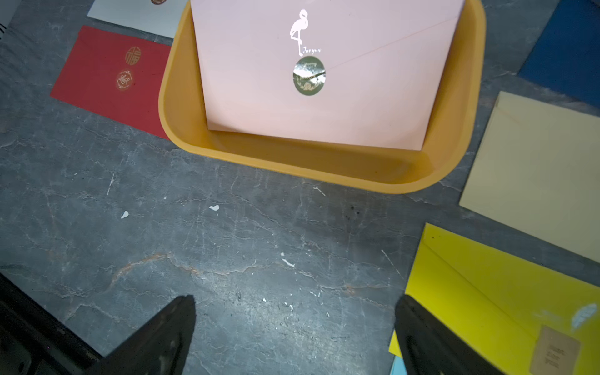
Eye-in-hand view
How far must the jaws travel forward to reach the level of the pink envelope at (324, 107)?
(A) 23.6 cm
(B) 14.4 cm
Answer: (B) 14.4 cm
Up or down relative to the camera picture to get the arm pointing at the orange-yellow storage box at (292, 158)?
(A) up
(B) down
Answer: (A) up
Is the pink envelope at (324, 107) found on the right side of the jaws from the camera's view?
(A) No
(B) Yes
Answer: (B) Yes
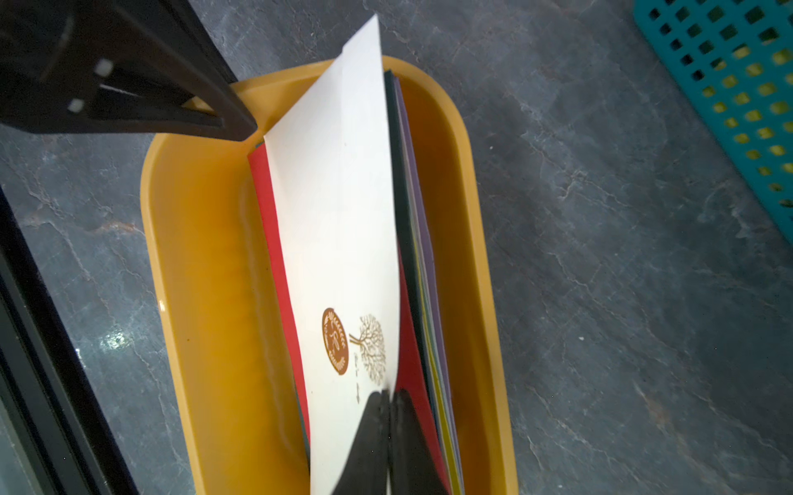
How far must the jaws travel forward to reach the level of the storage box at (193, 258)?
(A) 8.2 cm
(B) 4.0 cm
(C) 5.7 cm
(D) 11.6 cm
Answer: (A) 8.2 cm
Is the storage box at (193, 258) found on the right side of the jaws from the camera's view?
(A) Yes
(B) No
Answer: (B) No
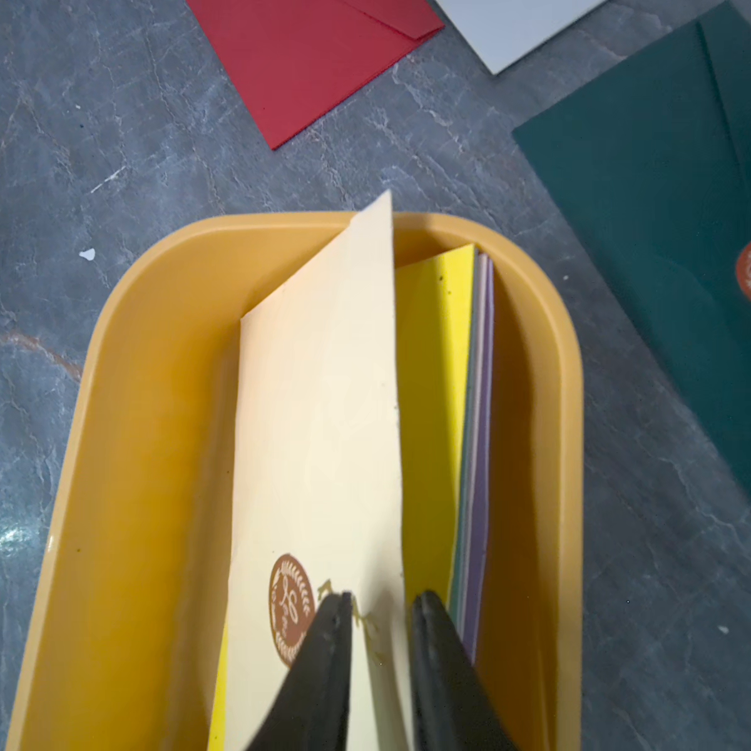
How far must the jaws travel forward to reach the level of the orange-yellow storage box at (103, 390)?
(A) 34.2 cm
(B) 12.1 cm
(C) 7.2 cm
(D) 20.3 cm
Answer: (C) 7.2 cm
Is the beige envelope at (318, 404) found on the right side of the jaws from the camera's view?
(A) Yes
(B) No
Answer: (B) No
